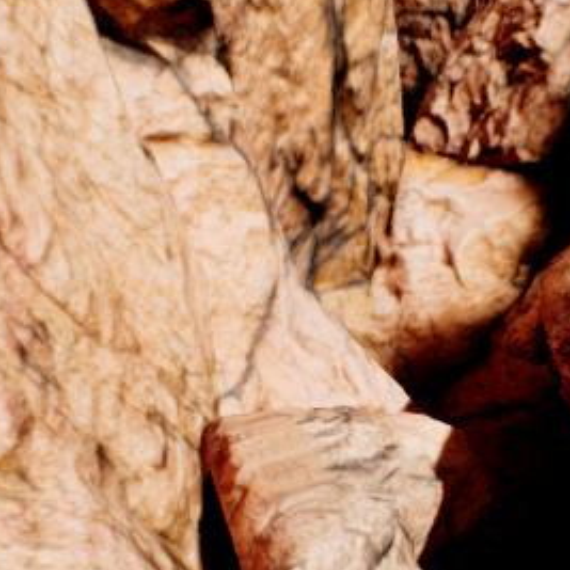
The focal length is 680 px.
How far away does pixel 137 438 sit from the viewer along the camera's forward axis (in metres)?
13.1

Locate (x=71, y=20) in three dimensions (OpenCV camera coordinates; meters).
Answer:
(-4.23, -5.22, 16.19)

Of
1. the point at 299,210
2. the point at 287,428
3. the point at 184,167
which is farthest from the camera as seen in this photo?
the point at 299,210

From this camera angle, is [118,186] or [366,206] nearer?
[118,186]

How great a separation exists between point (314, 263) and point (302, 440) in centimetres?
1630

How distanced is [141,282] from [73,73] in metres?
4.30

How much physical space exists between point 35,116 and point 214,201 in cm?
640

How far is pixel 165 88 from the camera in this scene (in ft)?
66.3

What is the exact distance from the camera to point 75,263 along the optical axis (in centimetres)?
1334

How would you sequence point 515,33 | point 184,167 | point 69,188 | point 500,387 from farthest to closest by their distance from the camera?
point 515,33 → point 500,387 → point 184,167 → point 69,188

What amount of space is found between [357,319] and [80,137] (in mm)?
18302

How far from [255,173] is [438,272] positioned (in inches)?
516

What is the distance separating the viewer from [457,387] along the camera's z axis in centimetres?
3116

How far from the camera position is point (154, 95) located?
20.0m

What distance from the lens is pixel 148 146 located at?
64.0ft

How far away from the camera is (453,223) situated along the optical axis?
32051 mm

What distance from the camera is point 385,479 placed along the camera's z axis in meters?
14.5

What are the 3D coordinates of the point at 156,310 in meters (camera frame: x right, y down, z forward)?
(-2.75, 0.68, 15.85)

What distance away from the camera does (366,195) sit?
3084 centimetres

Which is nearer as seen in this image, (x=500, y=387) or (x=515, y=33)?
(x=500, y=387)

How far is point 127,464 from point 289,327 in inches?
332

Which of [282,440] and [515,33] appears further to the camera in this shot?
[515,33]

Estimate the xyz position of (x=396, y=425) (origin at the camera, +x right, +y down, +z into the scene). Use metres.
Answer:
(2.66, 3.37, 15.82)
